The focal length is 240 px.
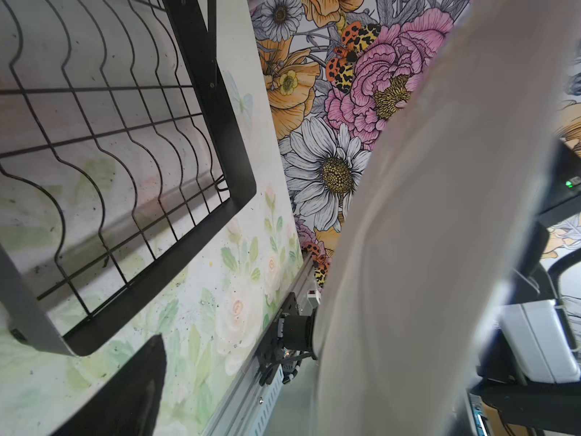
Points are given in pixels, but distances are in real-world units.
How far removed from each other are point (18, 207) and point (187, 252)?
12.9 centimetres

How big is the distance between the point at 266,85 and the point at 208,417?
2.429 ft

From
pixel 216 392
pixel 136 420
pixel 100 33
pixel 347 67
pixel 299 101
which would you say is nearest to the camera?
pixel 136 420

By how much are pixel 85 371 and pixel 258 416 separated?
1.063 ft

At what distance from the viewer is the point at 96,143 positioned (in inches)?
8.18

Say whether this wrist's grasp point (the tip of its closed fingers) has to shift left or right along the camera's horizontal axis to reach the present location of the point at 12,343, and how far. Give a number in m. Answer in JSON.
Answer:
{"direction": "left", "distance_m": 0.181}

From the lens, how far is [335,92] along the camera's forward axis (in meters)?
0.68

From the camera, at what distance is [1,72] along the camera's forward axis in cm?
14.9

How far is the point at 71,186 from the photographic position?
0.19m

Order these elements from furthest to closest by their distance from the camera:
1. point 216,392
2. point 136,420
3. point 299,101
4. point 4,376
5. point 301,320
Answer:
point 299,101 → point 301,320 → point 216,392 → point 4,376 → point 136,420

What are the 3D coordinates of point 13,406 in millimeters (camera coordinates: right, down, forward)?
(-189, 120, 150)

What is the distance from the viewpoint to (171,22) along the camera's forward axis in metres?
0.29

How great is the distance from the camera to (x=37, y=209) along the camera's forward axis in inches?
6.52

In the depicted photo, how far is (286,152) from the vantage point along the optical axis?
0.76 metres

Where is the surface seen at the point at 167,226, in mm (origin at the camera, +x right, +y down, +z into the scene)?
(-149, 10, 279)

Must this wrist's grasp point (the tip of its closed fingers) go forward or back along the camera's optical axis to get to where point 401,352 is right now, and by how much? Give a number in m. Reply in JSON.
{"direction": "back", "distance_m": 0.022}

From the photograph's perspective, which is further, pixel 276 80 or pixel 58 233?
pixel 276 80

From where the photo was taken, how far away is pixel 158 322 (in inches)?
10.31

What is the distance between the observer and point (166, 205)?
0.926ft

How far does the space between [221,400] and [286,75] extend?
2.385 feet

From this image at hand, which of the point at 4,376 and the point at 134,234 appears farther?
the point at 134,234

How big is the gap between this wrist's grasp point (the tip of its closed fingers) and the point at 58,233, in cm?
19.7

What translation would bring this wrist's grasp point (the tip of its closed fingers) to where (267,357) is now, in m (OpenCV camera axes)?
(-0.034, 0.192, 0.362)

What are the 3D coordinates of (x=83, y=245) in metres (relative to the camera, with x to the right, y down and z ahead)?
(-0.180, 0.022, 0.194)

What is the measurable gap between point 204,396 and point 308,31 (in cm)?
78.6

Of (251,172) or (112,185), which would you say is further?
(251,172)

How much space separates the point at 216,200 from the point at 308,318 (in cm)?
28.3
